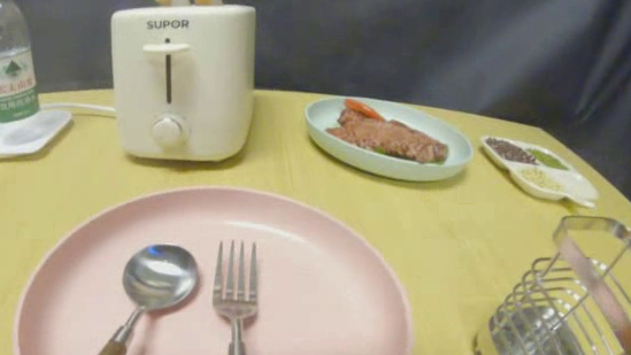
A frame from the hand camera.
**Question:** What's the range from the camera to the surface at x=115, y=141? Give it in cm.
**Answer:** Maybe 39.4 cm.

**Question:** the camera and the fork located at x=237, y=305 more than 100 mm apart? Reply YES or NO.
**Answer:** YES

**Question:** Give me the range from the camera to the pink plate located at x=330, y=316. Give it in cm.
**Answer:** I'd estimate 20.0 cm.

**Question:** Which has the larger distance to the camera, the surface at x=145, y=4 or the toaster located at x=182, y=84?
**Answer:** The surface at x=145, y=4 is the farther one.

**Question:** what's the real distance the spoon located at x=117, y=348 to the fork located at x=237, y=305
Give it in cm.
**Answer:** Best guess: 7.3 cm.

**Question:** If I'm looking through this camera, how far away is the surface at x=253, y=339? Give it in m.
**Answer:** 0.179 m or so.

